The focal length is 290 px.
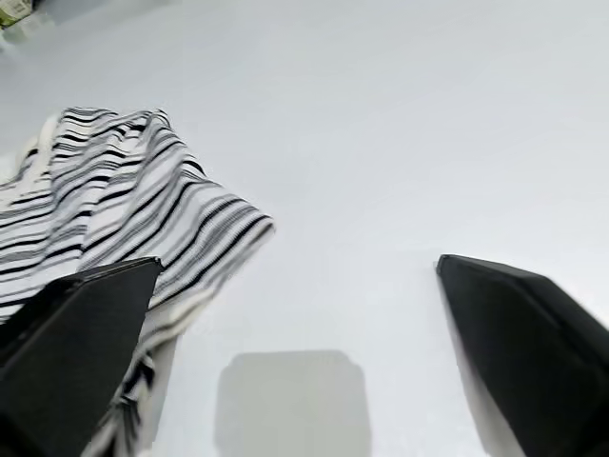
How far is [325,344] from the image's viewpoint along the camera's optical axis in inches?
3.94

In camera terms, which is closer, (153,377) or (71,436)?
(71,436)

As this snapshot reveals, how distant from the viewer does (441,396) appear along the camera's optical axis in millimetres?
84

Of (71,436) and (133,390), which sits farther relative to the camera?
(133,390)

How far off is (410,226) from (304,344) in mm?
62

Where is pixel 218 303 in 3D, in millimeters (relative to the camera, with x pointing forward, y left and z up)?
(118, 35, -23)

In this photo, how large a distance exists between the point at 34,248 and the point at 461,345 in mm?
208

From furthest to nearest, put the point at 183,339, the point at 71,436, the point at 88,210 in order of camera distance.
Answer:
the point at 88,210 > the point at 183,339 > the point at 71,436

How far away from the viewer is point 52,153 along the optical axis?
0.634 feet

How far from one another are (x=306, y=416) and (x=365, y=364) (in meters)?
0.025

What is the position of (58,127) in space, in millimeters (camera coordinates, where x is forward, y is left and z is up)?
(200, 171, 83)

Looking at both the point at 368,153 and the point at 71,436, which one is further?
the point at 368,153

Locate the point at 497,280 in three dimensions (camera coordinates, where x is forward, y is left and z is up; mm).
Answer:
(71, -47, -8)

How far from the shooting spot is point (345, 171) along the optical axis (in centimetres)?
14.0

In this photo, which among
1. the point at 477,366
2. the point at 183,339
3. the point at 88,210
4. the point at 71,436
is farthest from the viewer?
the point at 88,210

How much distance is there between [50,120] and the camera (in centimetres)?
20.5

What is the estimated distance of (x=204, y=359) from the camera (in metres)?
0.108

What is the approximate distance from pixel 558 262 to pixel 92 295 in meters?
0.138

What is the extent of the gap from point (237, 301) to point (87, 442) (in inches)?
2.39

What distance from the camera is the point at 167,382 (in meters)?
0.106

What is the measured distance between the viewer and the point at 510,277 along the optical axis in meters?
0.068

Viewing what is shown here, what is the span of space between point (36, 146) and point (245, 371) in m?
0.229

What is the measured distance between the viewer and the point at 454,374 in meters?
0.086
